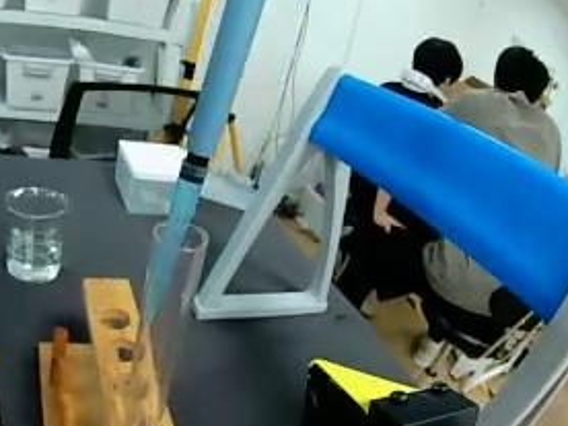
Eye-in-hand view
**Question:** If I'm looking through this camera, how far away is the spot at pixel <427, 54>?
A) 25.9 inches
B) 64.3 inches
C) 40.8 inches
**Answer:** B

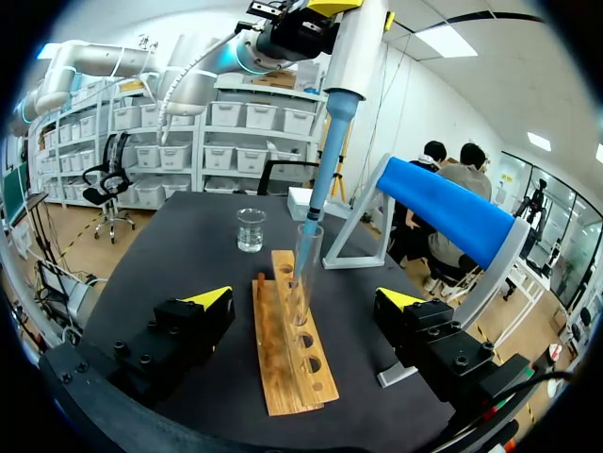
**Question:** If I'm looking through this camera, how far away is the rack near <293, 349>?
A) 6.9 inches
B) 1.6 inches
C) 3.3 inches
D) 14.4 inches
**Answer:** A

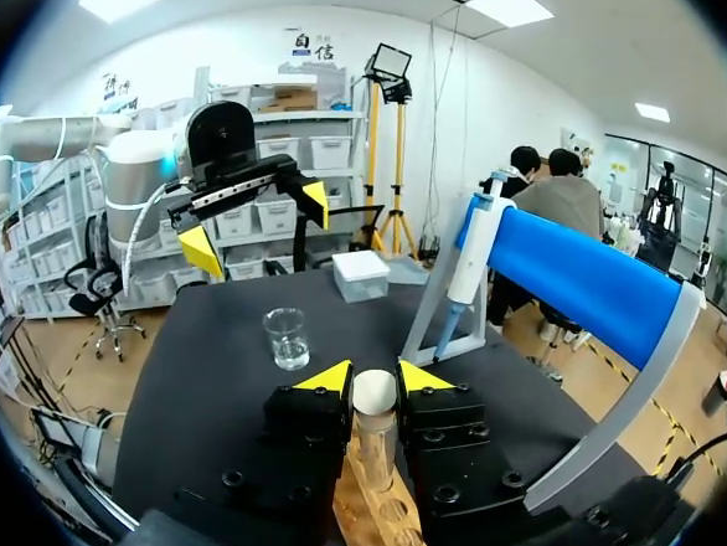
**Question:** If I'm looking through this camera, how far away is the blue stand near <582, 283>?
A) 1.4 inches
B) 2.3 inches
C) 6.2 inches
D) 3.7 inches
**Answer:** C

